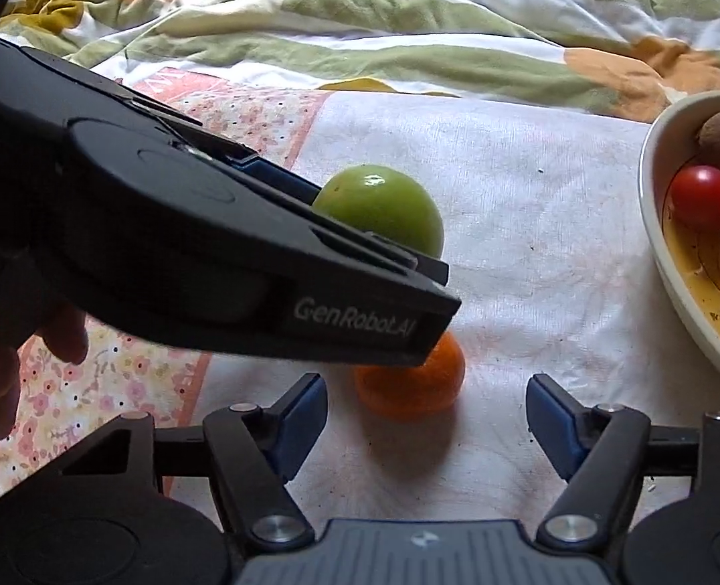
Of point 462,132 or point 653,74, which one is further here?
point 653,74

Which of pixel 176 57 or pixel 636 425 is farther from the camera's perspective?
pixel 176 57

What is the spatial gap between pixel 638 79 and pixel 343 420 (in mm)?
555

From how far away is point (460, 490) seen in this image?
162 millimetres

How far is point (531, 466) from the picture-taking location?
162 mm

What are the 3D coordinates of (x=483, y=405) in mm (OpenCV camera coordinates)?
(45, 42, 176)

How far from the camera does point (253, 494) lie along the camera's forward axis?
69mm

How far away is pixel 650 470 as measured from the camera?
0.08 metres

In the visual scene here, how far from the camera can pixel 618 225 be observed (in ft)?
0.68

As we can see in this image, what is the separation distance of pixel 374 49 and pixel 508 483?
59.3 centimetres

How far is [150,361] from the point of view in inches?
8.10

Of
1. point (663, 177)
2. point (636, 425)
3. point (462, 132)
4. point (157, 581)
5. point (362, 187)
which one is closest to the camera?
point (157, 581)

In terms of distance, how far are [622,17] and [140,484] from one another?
0.75 m

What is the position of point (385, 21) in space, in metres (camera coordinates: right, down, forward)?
(0.027, -0.380, 0.631)

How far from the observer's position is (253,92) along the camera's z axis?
30.3 cm

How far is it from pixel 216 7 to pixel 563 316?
2.521ft

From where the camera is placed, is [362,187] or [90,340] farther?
[90,340]

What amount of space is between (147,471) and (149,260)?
0.04 metres

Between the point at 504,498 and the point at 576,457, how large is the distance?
0.08 m

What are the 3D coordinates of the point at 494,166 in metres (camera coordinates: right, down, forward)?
(0.066, -0.062, 0.235)

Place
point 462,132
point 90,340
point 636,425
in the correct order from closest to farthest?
1. point 636,425
2. point 90,340
3. point 462,132

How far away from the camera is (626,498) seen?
6.2 centimetres

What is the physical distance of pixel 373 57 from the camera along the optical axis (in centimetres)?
59.6
